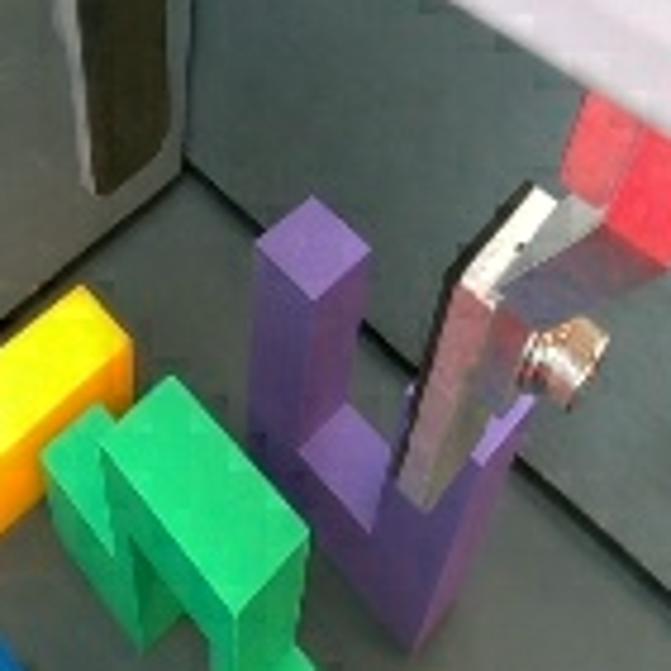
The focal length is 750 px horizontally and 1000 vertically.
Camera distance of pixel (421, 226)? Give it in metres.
0.381 m
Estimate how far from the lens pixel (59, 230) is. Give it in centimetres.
38.1 cm
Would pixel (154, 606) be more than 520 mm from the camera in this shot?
No
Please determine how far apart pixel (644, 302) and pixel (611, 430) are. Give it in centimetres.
4.3 cm
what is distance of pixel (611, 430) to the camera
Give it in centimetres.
34.0 cm
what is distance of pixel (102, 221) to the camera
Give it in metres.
0.398 m
